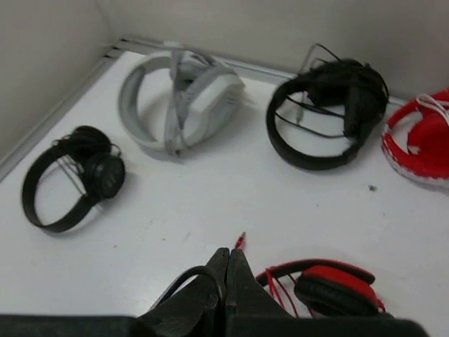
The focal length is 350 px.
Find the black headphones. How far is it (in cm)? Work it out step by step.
Position in the image: (347, 83)
Opposite edges: (288, 162), (358, 61)
Span in pixels = sqrt((358 - 288)^2 + (162 - 61)^2) = 123 px
Physical span: about 18.0 cm
Depth = focal length * physical span / span in pixels = 350 * 18.0 / 123 = 51.2 cm
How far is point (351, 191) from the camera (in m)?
0.485
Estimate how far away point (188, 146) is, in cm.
55.0
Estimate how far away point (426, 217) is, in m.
0.448
